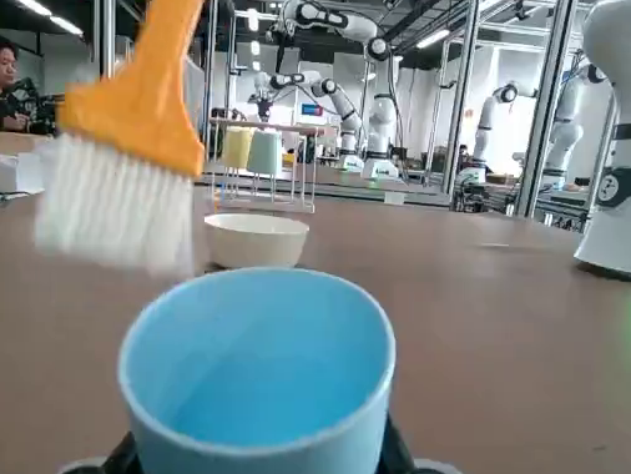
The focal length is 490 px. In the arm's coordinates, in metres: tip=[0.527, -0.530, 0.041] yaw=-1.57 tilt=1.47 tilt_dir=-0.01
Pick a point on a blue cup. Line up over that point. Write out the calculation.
Blue cup: at (260, 406)
Spot straight below the gripper: (270, 425)
Offset right in the image ~ -0.004 m
Offset up in the image ~ -0.004 m
Image right, in the arm's axes = (cos(yaw), sin(yaw)) = (cos(-1.57), sin(-1.57)) = (0.001, -1.000)
Image up, in the arm's axes = (-sin(yaw), cos(yaw)) = (1.000, 0.001)
Move = offset right * image right + offset up * image up = -0.004 * (0.001, -1.000) + (-0.004) * (1.000, 0.001) = (-0.004, 0.004) m
Goal = tip + move = (0.527, -0.530) + (-0.004, 0.004) = (0.523, -0.526) m
Length of the move = sqrt((-0.004)**2 + 0.004**2) = 0.006 m
Lined up before the move (within 0.02 m)? 0.006 < 0.02, so yes
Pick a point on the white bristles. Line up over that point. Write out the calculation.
White bristles: at (115, 206)
Spot straight below the gripper: (270, 425)
Offset right in the image ~ -0.066 m
Offset up in the image ~ 0.042 m
Image right, in the arm's axes = (cos(yaw), sin(yaw)) = (cos(-1.57), sin(-1.57)) = (0.001, -1.000)
Image up, in the arm's axes = (-sin(yaw), cos(yaw)) = (1.000, 0.001)
Move = offset right * image right + offset up * image up = -0.066 * (0.001, -1.000) + 0.042 * (1.000, 0.001) = (0.042, 0.066) m
Goal = tip + move = (0.527, -0.530) + (0.042, 0.066) = (0.569, -0.464) m
Length of the move = sqrt(0.042**2 + 0.066**2) = 0.078 m
Lined up before the move (within 0.02 m)? 0.078 >= 0.02, so no
